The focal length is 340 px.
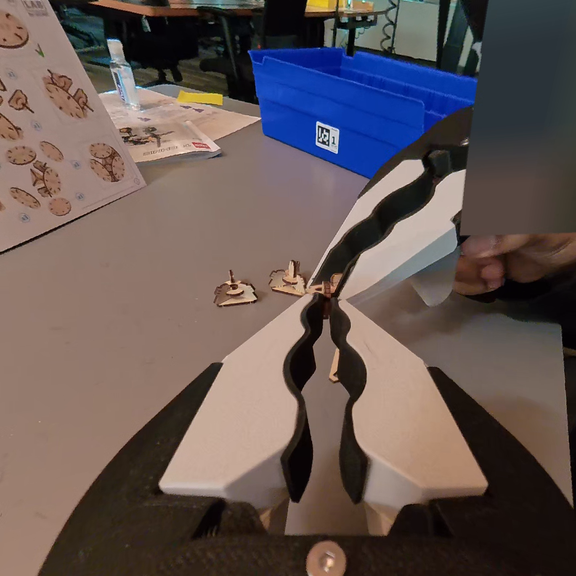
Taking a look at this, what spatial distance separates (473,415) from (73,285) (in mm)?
298

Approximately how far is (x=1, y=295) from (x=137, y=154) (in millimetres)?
267

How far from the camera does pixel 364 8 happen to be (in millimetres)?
3961

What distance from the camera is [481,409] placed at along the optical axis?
7.2 centimetres

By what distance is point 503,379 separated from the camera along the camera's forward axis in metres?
0.212

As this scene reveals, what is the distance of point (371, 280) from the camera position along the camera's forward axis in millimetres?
152

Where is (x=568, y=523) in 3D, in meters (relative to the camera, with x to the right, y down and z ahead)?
(0.049, 0.041, 0.048)

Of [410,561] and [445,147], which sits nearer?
[410,561]

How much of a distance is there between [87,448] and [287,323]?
0.475 ft

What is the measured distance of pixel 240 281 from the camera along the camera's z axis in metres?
0.271

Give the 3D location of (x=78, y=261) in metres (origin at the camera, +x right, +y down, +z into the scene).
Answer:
(-0.168, -0.017, 0.312)

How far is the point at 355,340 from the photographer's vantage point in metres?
0.102

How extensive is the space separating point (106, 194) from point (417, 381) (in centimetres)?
38.9

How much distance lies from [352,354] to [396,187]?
0.122m

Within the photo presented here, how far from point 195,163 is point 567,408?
0.483m

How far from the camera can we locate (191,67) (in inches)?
145.80

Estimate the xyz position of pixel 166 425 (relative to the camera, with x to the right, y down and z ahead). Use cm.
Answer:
(-2.7, 3.2, 7.7)

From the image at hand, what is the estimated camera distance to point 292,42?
2392 millimetres

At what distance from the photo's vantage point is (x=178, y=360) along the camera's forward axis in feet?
0.750
